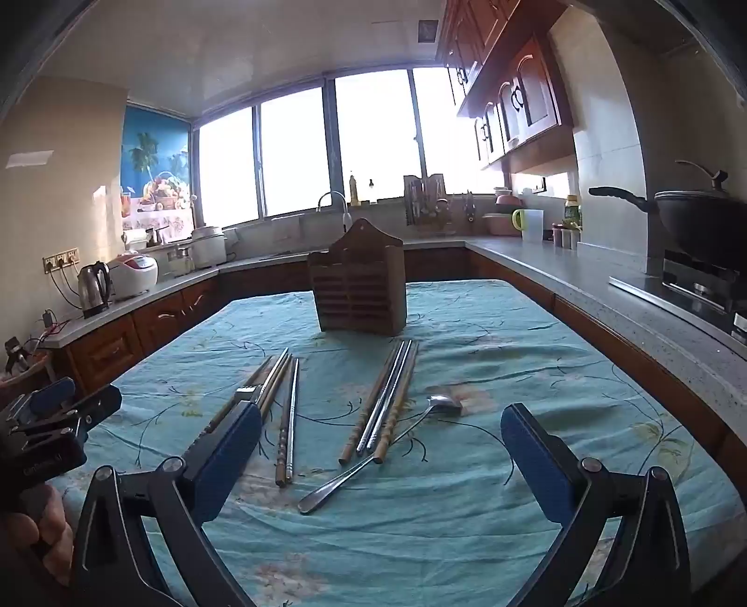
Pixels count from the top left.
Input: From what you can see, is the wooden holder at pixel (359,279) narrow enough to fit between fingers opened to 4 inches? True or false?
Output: False
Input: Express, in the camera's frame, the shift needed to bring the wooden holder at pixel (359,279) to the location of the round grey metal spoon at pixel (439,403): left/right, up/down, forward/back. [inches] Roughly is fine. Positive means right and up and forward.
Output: [3, -6, -7]
